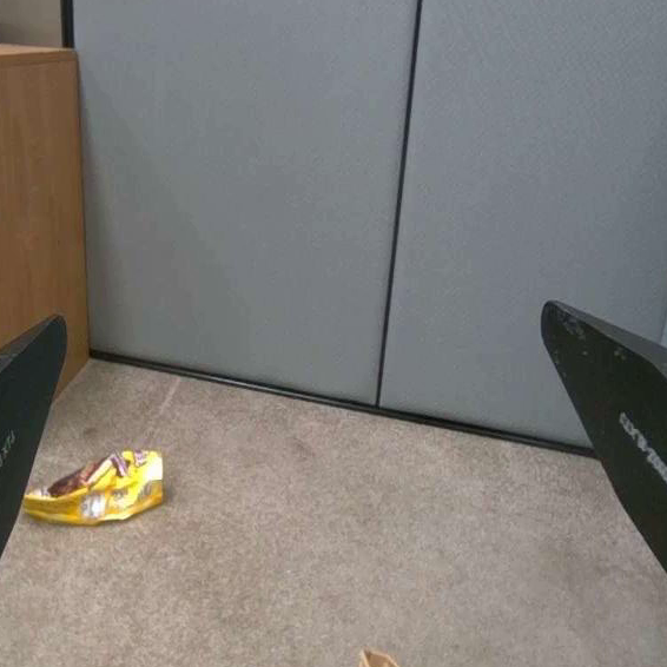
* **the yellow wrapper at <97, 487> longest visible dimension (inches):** 6.4
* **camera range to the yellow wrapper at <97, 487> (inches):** 29.1
